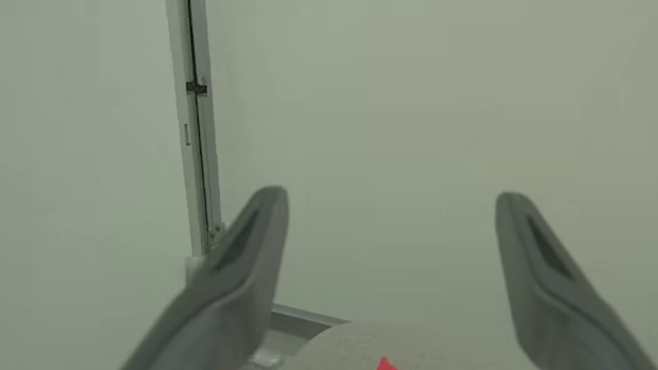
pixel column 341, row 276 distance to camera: 94.6 cm
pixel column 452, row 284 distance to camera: 87.0 cm
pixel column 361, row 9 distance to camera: 75.3 cm
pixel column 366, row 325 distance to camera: 55.8 cm
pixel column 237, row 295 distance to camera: 8.1 cm
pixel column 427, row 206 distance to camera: 83.4 cm
